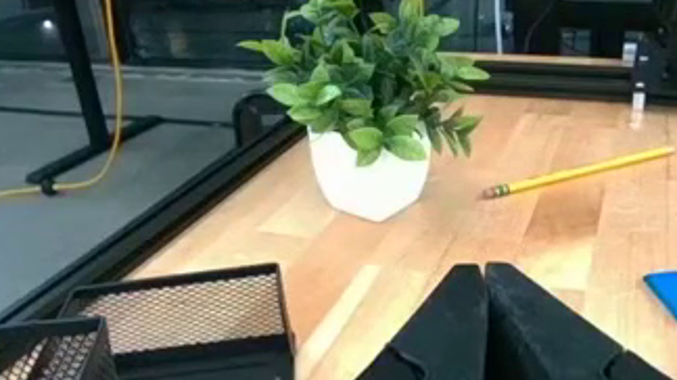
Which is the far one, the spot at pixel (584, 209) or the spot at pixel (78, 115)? the spot at pixel (78, 115)
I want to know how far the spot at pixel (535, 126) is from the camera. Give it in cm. about 65.0 centimetres
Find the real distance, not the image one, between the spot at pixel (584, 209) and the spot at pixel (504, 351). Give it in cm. about 43.6 centimetres
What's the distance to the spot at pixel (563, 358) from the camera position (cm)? about 7.0 centimetres
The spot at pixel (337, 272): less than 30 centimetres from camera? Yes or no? no
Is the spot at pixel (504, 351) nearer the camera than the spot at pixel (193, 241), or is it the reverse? the spot at pixel (504, 351)
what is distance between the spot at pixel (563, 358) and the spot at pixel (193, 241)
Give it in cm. about 45.3 centimetres
